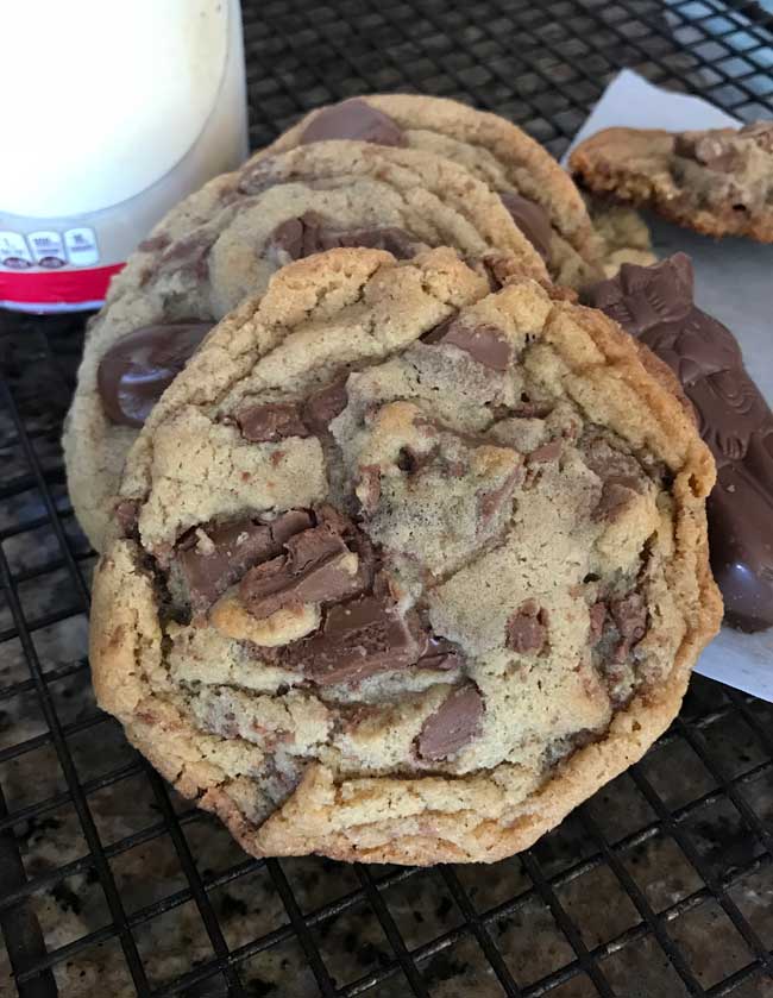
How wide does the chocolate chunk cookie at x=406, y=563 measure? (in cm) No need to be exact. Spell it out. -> Nine centimetres.
